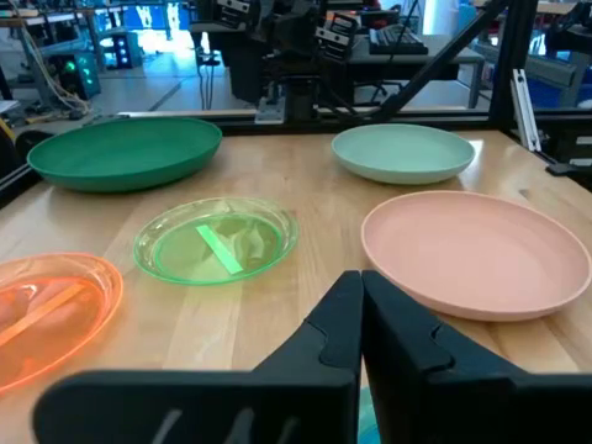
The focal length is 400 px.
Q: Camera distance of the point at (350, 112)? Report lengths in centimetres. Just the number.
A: 76.0
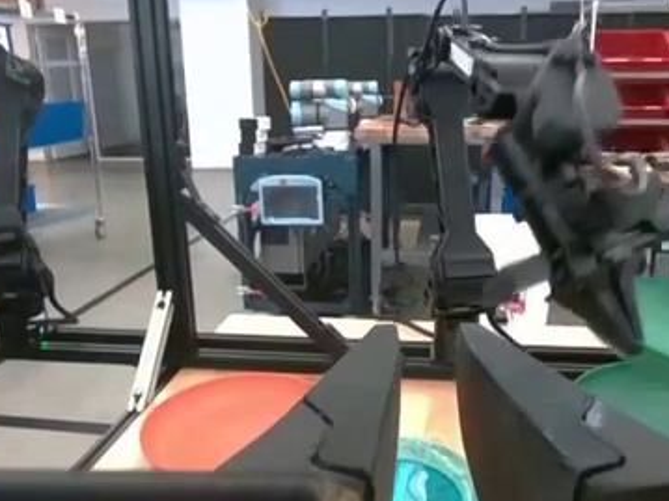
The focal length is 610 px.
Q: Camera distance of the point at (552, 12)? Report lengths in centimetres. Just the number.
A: 456.4
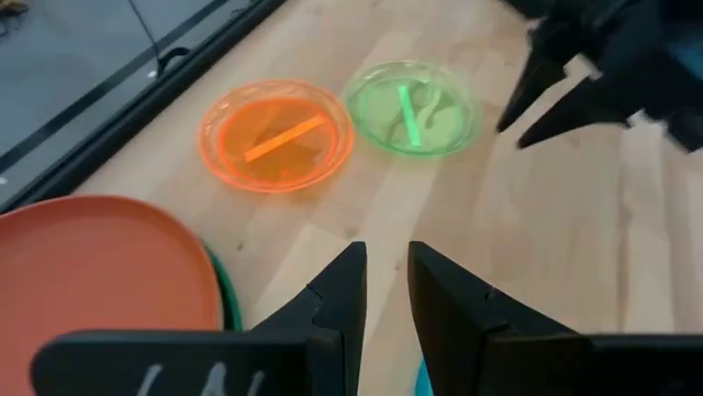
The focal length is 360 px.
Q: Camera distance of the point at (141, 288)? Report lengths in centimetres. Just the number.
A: 23.9
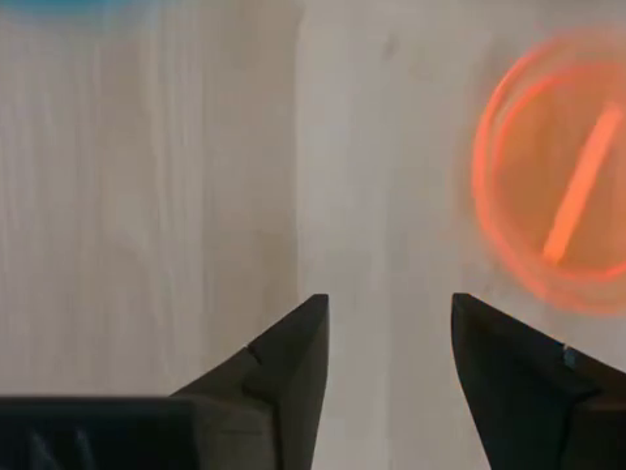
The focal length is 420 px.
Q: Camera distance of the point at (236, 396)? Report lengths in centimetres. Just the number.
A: 5.8
